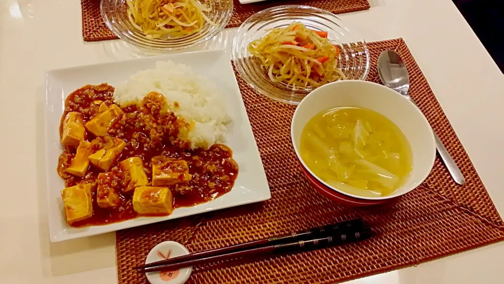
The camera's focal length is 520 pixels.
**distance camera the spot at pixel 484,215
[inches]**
~18.8 in.

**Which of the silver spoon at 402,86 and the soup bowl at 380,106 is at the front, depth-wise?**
The soup bowl.

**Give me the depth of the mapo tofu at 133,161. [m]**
~0.473 m.

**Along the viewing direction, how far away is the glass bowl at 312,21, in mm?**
~633 mm.

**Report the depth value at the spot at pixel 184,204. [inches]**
~18.1 in.

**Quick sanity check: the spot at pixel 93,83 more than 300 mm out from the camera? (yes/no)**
Yes.

